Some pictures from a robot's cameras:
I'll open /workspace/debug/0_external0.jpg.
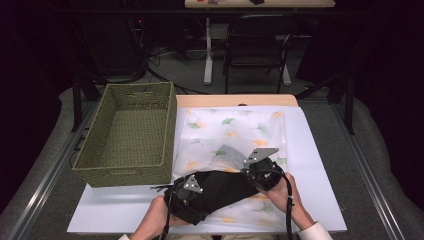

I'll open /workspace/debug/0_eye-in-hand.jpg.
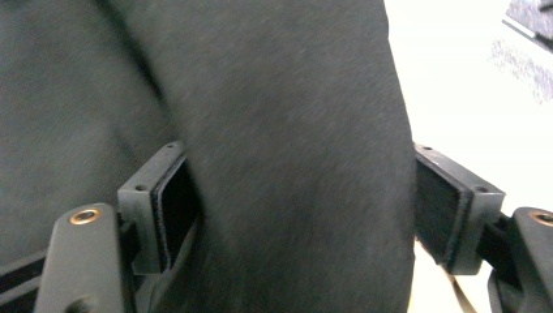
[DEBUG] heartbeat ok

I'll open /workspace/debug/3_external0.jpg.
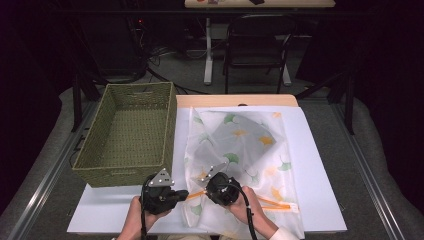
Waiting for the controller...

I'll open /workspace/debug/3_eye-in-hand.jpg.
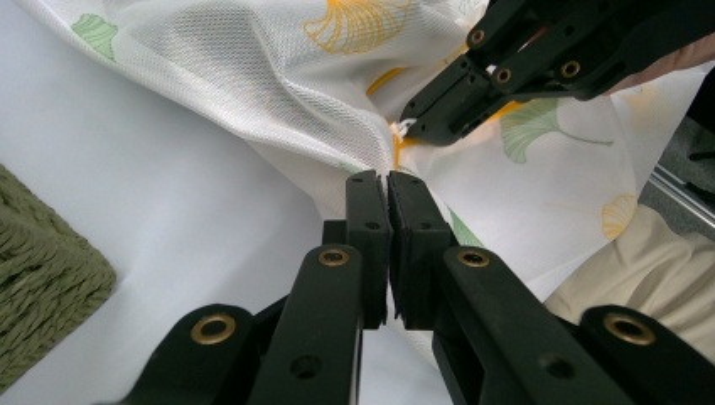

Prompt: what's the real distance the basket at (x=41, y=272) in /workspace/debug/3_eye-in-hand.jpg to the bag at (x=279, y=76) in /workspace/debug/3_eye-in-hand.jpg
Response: 9.8 cm.

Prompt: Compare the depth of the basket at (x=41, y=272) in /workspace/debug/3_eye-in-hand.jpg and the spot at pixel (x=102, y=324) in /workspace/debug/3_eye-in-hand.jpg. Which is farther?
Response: The spot at pixel (x=102, y=324) in /workspace/debug/3_eye-in-hand.jpg.

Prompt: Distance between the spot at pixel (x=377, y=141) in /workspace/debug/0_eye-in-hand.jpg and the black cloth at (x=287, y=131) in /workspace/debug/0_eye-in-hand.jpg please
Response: 2.8 cm.

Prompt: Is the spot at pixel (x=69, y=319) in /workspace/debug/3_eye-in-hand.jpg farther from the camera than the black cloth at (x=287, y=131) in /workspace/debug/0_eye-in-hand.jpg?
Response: Yes.

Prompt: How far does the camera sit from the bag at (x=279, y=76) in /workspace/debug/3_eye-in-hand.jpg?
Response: 13.5 cm.

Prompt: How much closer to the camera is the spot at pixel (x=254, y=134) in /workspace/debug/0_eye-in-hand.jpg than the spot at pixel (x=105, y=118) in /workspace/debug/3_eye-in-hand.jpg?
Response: 9.4 cm.

